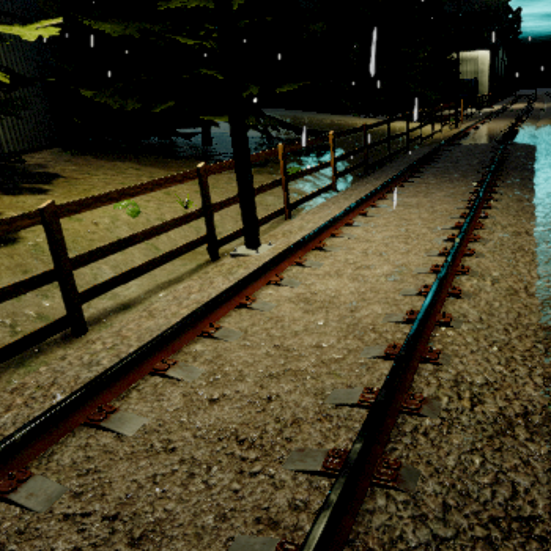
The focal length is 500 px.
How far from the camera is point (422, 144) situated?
20621 millimetres

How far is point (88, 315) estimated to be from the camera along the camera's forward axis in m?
5.99

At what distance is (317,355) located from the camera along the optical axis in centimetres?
430

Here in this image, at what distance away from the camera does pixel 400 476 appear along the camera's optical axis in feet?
9.06

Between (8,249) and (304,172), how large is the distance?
221 inches

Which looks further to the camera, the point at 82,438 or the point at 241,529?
the point at 82,438

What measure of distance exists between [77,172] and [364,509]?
10.6 meters

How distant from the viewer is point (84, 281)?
6.83 m

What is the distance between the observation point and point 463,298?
196 inches

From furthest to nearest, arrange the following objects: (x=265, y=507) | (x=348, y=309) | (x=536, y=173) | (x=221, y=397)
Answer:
(x=536, y=173) → (x=348, y=309) → (x=221, y=397) → (x=265, y=507)

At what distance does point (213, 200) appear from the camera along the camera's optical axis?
10461mm

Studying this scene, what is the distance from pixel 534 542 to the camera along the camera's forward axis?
7.78 ft

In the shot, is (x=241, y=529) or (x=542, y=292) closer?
(x=241, y=529)

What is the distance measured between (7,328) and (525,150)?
51.4 feet

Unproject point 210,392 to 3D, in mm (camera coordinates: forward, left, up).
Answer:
(3953, 473, -896)

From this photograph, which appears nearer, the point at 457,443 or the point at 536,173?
the point at 457,443

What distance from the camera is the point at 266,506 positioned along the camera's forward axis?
2768 mm

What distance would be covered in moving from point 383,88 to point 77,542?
35.1m

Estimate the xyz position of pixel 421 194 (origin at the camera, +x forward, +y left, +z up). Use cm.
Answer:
(1027, -310, 171)

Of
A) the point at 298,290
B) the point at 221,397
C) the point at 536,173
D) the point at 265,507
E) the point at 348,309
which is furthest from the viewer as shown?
the point at 536,173

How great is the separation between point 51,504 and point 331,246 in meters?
4.97

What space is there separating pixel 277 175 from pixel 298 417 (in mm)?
9574

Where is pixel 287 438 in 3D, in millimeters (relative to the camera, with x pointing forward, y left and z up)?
(3295, -96, -1059)
